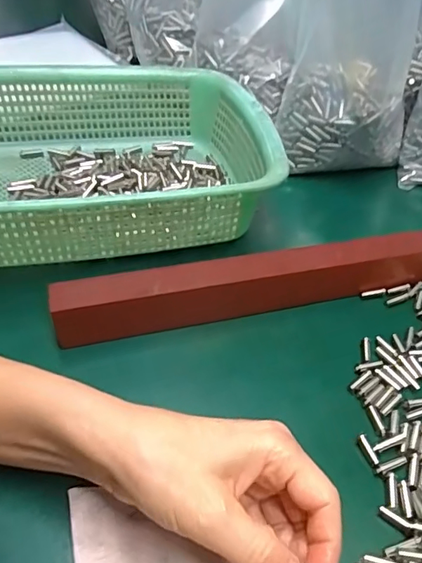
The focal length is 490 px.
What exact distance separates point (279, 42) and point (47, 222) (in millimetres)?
351

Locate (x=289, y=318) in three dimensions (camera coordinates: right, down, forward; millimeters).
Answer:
(62, 29, 372)

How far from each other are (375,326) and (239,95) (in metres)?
0.259

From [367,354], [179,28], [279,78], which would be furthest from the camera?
[179,28]

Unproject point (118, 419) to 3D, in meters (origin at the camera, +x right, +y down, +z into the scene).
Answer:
(-0.039, 0.062, 0.224)

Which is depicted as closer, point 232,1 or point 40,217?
point 40,217

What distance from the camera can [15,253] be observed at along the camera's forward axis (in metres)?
0.380

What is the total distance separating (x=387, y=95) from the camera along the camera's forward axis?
471mm

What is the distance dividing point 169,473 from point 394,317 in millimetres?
233

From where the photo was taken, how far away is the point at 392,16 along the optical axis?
48.0 centimetres

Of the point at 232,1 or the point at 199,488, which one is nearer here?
the point at 199,488

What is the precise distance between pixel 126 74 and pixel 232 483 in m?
0.423

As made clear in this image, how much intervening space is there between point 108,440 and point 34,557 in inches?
3.44

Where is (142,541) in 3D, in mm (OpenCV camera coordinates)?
(-34, 134, 254)

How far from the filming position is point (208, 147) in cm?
54.0

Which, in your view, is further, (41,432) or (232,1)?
(232,1)

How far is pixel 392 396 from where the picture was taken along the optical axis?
0.312 m

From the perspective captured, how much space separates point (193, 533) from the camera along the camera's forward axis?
19.8 centimetres

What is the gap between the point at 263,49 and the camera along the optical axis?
56.3 centimetres

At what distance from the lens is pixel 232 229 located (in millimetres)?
416

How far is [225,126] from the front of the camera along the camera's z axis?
1.672 ft

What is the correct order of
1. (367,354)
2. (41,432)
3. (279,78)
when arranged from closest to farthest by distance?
(41,432), (367,354), (279,78)

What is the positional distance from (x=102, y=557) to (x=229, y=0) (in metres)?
0.561
